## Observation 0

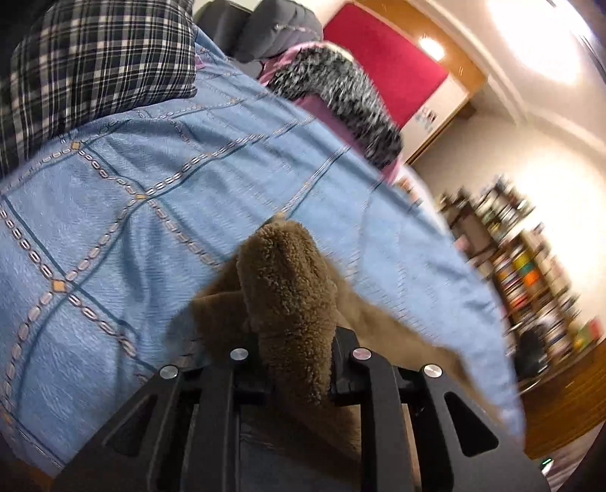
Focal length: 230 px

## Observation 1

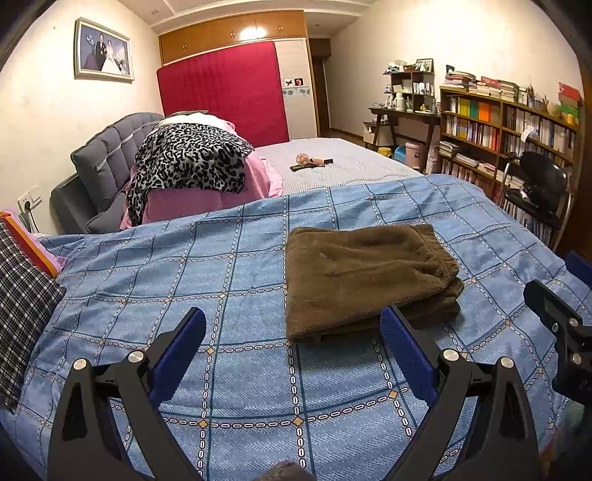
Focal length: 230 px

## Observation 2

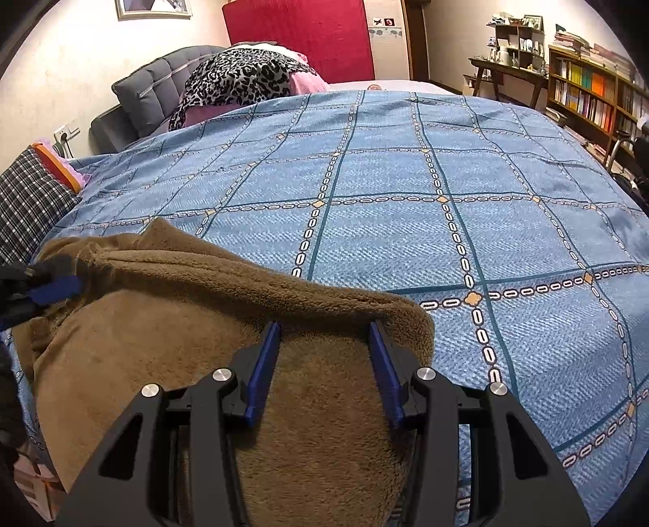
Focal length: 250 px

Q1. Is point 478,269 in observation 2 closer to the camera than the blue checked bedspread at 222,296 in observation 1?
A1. yep

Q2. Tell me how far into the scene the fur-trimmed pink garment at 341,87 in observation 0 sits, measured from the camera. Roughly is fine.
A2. 0.85 metres

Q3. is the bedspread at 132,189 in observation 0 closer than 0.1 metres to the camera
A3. nope

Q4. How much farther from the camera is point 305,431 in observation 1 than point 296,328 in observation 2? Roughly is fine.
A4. 0.09 metres

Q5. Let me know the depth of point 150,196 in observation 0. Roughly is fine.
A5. 0.20 metres

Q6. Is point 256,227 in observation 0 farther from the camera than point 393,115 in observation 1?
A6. nope

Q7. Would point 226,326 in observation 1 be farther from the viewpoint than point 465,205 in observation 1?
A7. nope

